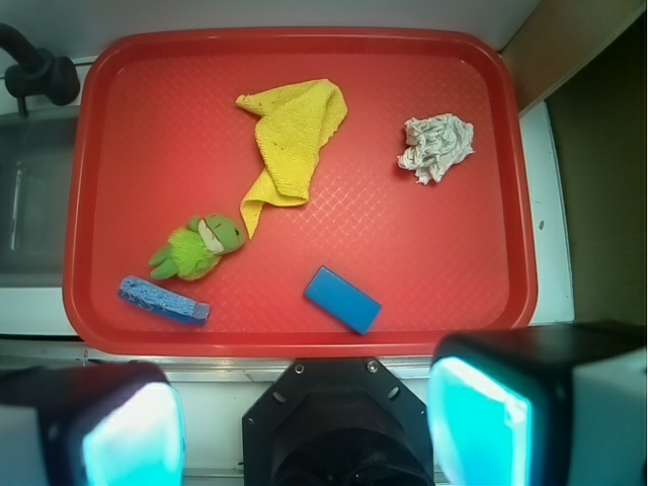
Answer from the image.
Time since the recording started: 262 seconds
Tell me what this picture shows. It shows a robot gripper's view from above of a red tray with a few small objects scattered on it, beside a sink.
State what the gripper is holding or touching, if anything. The gripper isn't holding or touching anything.
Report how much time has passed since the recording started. 262 seconds have passed since the recording started.
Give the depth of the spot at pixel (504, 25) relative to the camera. 30.5 centimetres.
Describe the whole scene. A red tray holds a yellow cloth, a crumpled piece of white paper, a green plush toy, a blue block and a blue textured strip-like object. A dark faucet and a sink are at the left, and a wooden panel is at the upper right. The open gripper, with glowing cyan patches on its fingers, is at the bottom edge.
